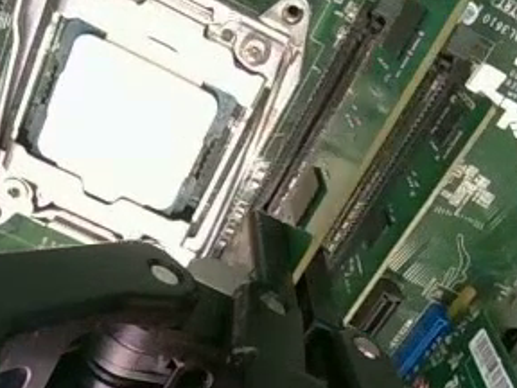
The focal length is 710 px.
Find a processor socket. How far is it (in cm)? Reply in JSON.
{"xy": [142, 96], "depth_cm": 19.8}
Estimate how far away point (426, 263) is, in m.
0.226
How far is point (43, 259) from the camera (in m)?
0.102
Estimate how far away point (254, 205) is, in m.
0.217
